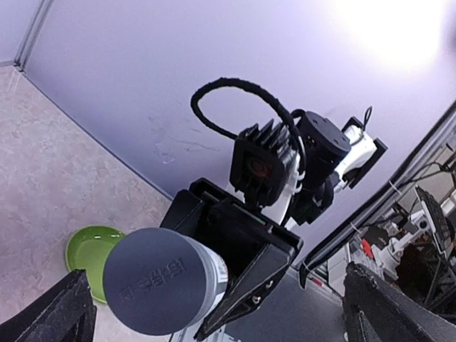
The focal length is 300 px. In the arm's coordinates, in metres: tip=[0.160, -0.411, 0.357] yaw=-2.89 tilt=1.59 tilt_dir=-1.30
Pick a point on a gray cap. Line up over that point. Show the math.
Gray cap: at (155, 278)
Spot straight below the gripper: (160, 331)
Gap right in the picture ≈ -0.009 m
Gap up in the picture ≈ 0.020 m
Picture right, in the arm's axes = (cos(yaw), sin(yaw)) = (cos(-2.89), sin(-2.89)) = (-0.969, -0.249)
Picture up, in the arm's axes = (-sin(yaw), cos(yaw)) = (0.249, -0.969)
Move = gap right · picture right + gap up · picture up = -0.009 · (-0.969, -0.249) + 0.020 · (0.249, -0.969) = (0.014, -0.017) m
Target = tip + move = (0.160, -0.411) + (0.014, -0.017) = (0.174, -0.428) m
Distance to move = √(0.014² + (-0.017)²) = 0.022 m
Lined up already (within 0.02 m)? 0.022 ≥ 0.02, so no
